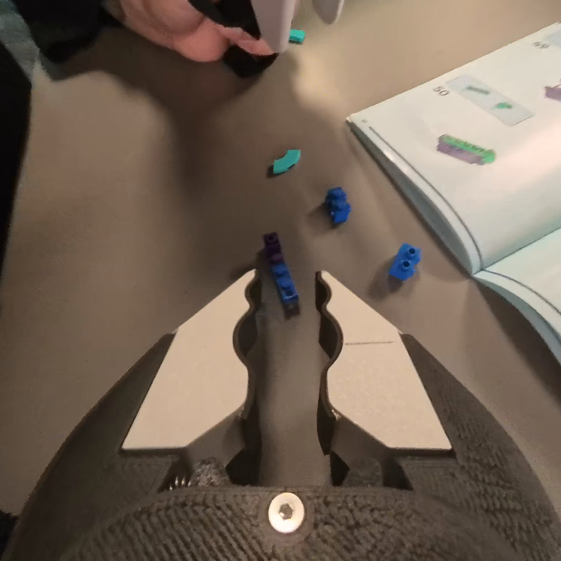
**Question:** Is it more than 4 inches from the camera to the spot at pixel (x=167, y=385)? Return a boolean.
**Answer:** false

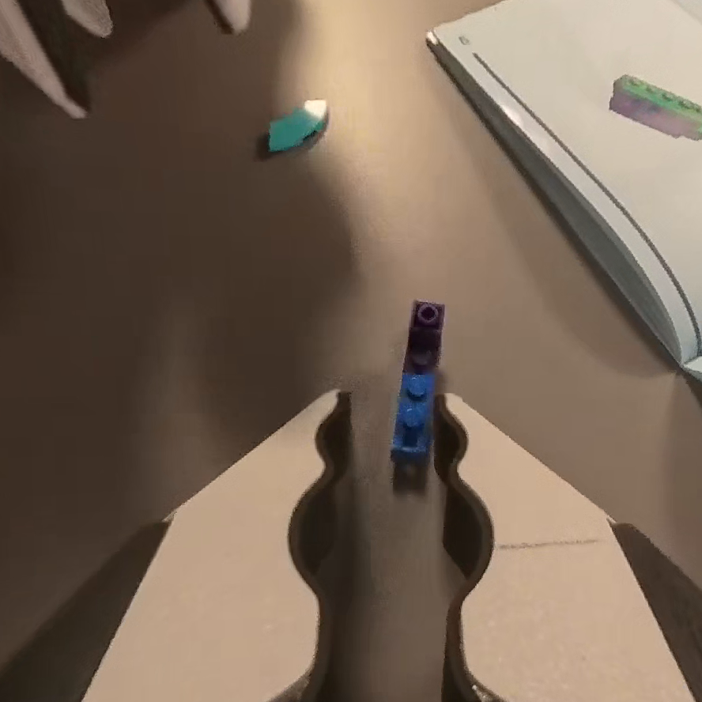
**Question:** Is it more than 3 inches from the camera to the spot at pixel (x=666, y=458)? Return a boolean.
**Answer:** true

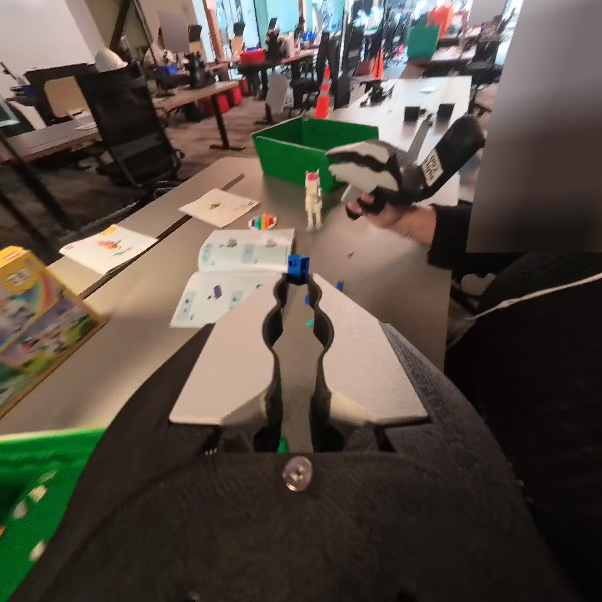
**Question:** Is it more than 40 inches from the camera to the spot at pixel (x=451, y=98)? Return a boolean.
**Answer:** true

